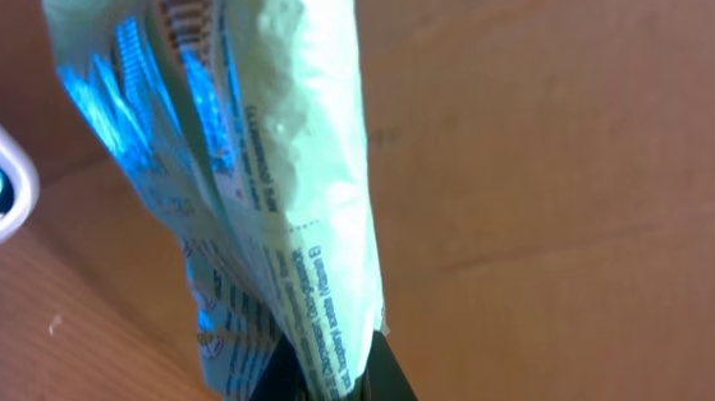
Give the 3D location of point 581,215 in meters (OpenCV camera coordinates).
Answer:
(0.128, 0.008, 0.240)

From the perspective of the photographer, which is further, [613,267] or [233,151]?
[613,267]

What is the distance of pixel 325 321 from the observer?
2.72 inches

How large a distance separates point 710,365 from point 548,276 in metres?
0.150

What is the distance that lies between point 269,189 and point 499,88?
170mm

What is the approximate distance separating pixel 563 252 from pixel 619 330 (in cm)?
8.7

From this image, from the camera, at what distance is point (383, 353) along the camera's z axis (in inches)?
3.14

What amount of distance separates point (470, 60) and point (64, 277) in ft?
0.909

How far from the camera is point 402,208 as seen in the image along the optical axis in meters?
0.251

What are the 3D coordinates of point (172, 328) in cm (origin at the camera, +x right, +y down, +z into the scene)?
(-14.7, 10.2, 32.5)

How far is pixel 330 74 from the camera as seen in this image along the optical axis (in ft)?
0.212

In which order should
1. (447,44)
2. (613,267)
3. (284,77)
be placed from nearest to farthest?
(284,77)
(447,44)
(613,267)

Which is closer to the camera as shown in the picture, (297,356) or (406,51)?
(297,356)

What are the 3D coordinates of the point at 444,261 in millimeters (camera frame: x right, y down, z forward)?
(56, 39, 271)

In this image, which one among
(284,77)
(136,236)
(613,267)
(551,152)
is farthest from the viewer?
(136,236)

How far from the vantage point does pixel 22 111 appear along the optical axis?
9.00 inches

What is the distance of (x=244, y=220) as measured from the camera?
0.069 metres

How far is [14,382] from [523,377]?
34.0cm

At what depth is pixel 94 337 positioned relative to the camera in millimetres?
268

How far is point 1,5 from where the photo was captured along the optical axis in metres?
0.198

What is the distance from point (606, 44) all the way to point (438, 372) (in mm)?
264

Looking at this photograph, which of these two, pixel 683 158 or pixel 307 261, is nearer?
pixel 307 261

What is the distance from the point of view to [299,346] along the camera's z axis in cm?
7.0
